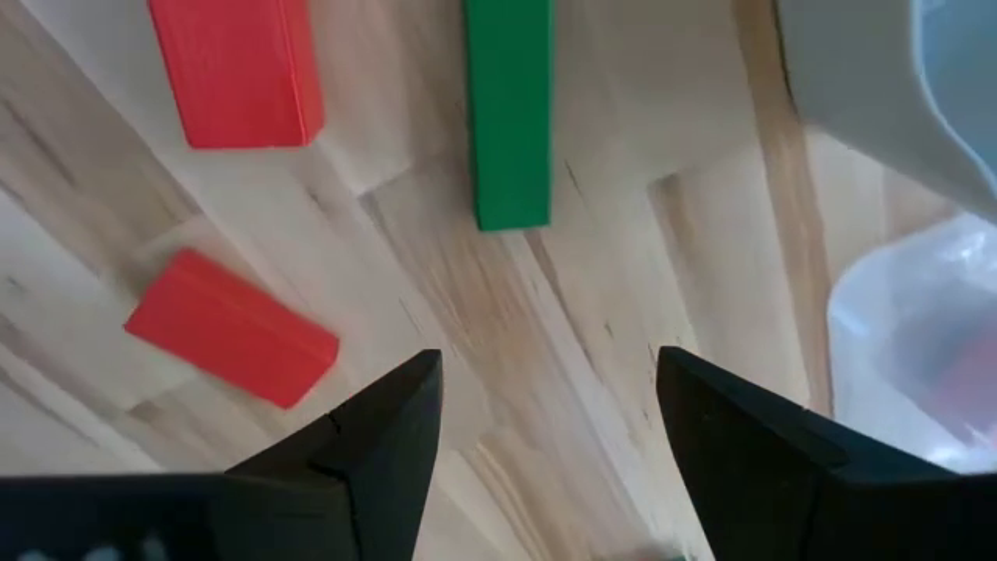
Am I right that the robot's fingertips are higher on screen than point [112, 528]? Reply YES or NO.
YES.
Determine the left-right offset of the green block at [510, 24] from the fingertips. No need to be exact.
1 centimetre left, more or less.
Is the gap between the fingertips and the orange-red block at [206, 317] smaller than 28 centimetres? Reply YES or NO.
YES
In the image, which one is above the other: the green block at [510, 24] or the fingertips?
The green block at [510, 24] appears above the fingertips in the image.
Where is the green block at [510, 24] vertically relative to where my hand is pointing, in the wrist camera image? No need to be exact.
You need 7 centimetres up.
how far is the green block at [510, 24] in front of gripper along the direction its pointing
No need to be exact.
I'd say 6 centimetres.
